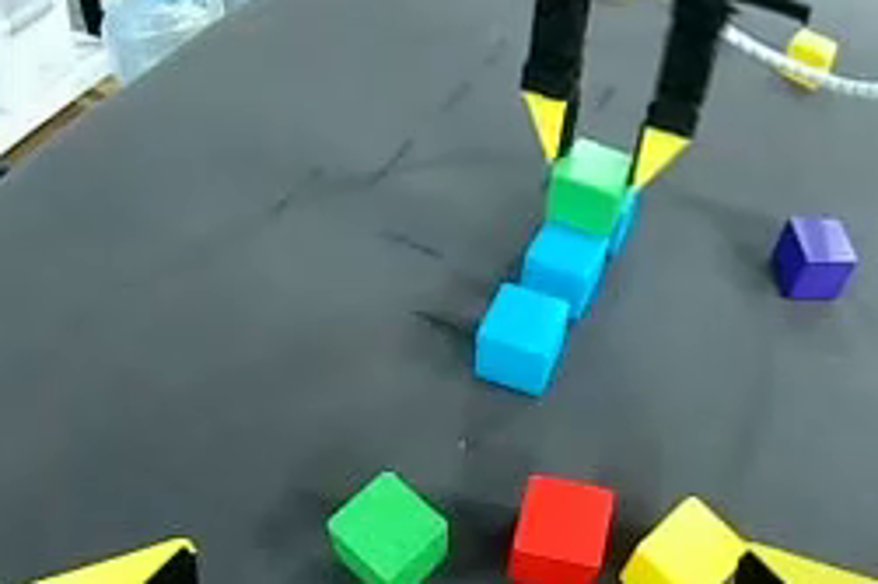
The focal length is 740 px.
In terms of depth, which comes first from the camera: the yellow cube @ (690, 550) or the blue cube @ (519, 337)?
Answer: The yellow cube is nearer the lens.
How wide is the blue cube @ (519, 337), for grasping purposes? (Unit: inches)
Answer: 1.3in wide.
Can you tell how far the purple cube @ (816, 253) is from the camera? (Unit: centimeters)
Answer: Its depth is about 32.6cm.
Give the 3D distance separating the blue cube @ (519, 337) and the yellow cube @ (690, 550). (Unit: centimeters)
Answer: It comes to 10.7cm.
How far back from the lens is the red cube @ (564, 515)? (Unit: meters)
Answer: That's 0.239m.
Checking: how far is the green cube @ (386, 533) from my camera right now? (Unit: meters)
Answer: 0.233m or so.
